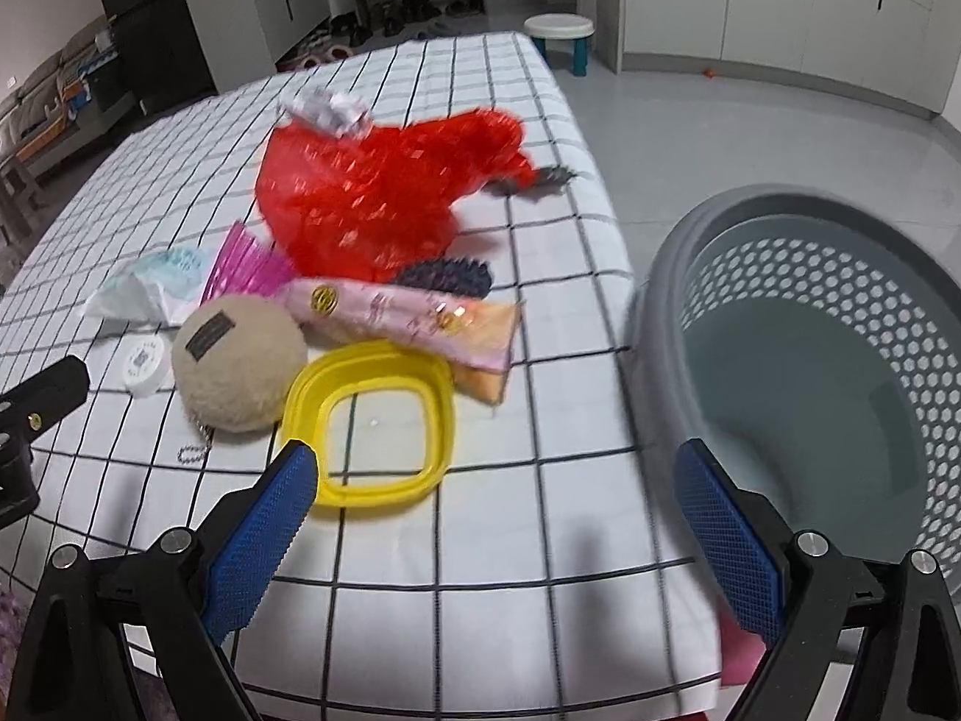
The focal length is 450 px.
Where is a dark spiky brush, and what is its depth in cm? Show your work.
Pixel: (444, 275)
Edges: (404, 267), (493, 282)
Size in the image = √((493 − 404)² + (282 − 267)²) = 90 px
Physical size ≈ 4.5 cm
Distance from the camera = focal length × physical size ÷ size in the image = 450 × 4.5 ÷ 90 = 22.5 cm
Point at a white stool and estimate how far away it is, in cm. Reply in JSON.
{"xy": [559, 29], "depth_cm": 131.1}
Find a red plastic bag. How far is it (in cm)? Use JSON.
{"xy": [374, 198], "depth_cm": 21.1}
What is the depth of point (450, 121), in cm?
19.4
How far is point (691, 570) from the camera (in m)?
0.134
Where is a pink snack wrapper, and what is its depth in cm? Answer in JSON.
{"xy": [411, 319], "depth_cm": 18.4}
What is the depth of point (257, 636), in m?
0.125
